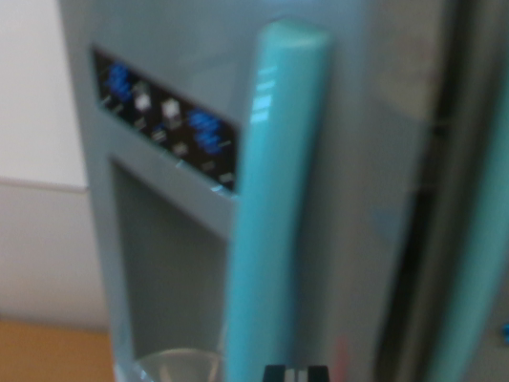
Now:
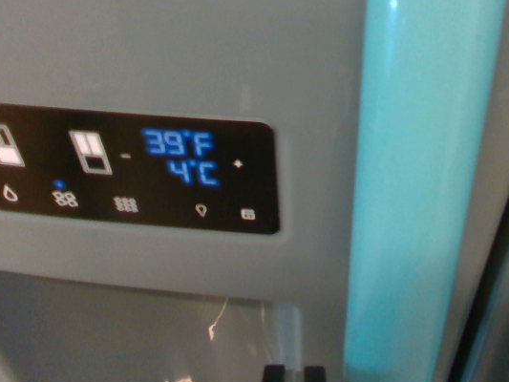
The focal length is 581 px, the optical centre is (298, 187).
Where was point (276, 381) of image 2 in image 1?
on the gripper
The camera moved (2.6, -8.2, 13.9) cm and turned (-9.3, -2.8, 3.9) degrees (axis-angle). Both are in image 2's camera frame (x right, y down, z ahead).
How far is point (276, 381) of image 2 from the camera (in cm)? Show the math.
In image 1: it moves with the camera, so can't triangulate
Estimated depth ~ 13.3 cm
